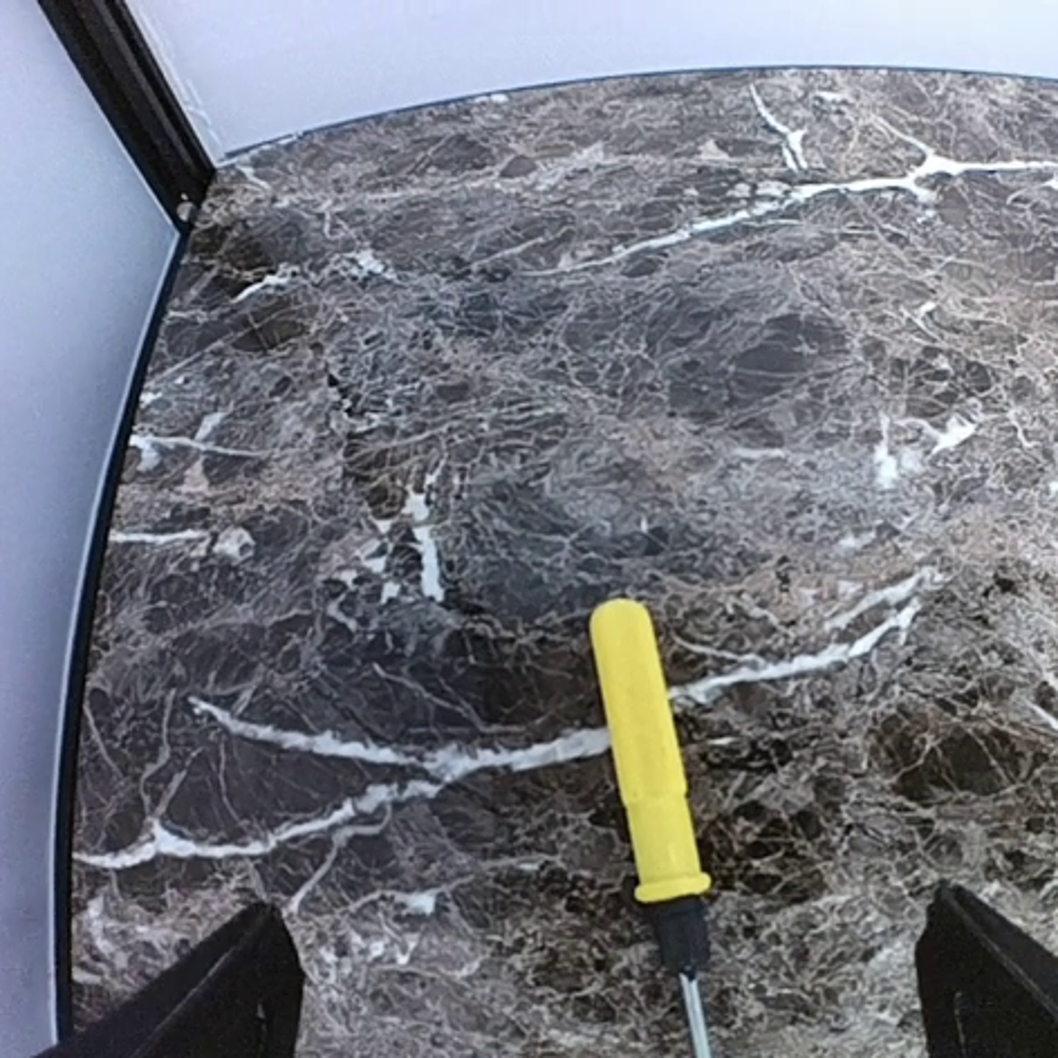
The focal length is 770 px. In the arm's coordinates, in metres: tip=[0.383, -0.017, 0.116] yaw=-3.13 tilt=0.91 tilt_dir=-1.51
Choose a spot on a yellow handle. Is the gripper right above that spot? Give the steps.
Yellow handle: at (624, 639)
Going straight down, the gripper lands at: (637, 931)
Gap right in the image ≈ -0.001 m
Gap up in the image ≈ 0.076 m
Image right, in the arm's axes = (cos(yaw), sin(yaw)) = (cos(-3.13), sin(-3.13)) = (-1.000, -0.012)
Image up, in the arm's axes = (-sin(yaw), cos(yaw)) = (0.012, -1.000)
Move = gap right × image right + gap up × image up = -0.001 × (-1.000, -0.012) + 0.076 × (0.012, -1.000) = (0.002, -0.076) m
Target = tip + move = (0.383, -0.017) + (0.002, -0.076) = (0.385, -0.093) m
Distance to move = √(0.002² + (-0.076)²) = 0.076 m
Lined up (within 0.02 m)? 0.076 ≥ 0.02, so no
